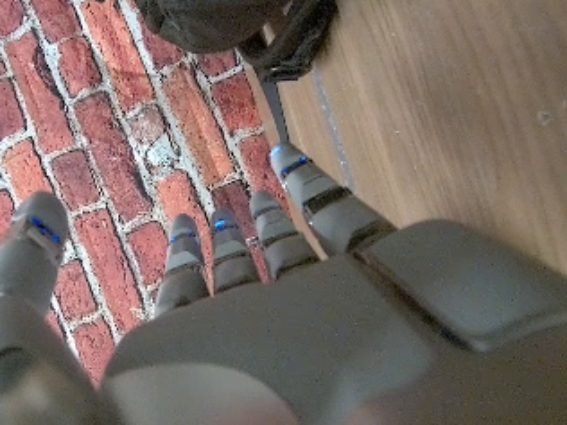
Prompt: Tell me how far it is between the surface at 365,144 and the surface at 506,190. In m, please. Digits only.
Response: 0.119

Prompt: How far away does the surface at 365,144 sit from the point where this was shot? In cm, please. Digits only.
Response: 30.3

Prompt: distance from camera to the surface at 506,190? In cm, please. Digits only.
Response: 19.4

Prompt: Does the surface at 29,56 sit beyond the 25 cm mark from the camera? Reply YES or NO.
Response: YES.

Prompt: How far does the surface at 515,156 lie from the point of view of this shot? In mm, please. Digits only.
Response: 182

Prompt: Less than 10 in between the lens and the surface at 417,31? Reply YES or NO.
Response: YES.

